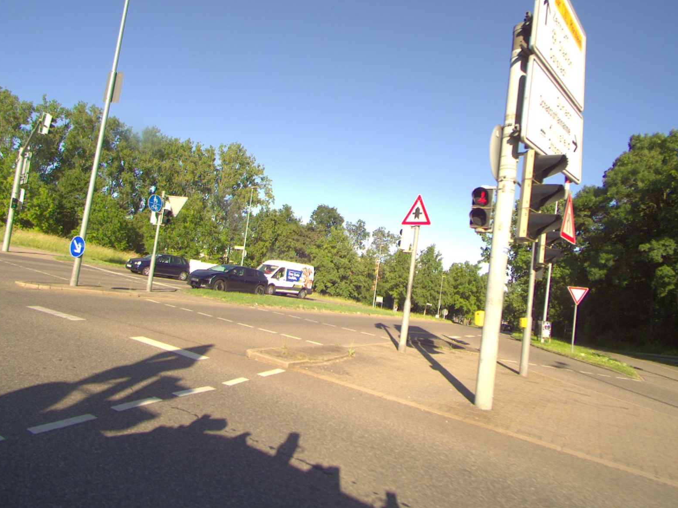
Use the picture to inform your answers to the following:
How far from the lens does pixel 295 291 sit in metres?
30.1

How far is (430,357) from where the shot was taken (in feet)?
32.9

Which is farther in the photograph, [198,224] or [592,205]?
[198,224]

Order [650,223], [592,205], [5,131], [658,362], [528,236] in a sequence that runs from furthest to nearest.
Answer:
[5,131] > [650,223] > [592,205] > [658,362] > [528,236]

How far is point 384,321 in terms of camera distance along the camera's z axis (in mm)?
21234

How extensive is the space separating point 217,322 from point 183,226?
6101 cm

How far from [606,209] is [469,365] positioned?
23.3 m

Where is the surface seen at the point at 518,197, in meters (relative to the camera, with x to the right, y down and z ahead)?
(2.39, -0.73, 5.79)

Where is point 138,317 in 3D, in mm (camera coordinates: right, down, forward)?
(-4232, 1286, 8902)

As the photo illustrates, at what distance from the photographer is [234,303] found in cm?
1585

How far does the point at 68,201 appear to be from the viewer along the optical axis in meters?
71.3

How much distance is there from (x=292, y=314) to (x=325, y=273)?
5825 cm

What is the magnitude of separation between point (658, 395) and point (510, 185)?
8.39 meters

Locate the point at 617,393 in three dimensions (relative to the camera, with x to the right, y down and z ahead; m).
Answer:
(5.90, 2.86, 9.17)

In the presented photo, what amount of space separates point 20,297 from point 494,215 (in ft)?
31.4

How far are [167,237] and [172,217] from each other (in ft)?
176

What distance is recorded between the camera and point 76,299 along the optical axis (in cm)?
1000

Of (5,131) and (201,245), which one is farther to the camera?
(5,131)

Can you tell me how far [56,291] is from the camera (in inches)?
426

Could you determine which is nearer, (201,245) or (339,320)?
(339,320)

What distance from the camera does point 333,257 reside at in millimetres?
74242

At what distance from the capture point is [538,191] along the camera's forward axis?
18.0 feet

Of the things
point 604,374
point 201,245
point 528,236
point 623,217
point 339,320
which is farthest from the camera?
point 201,245
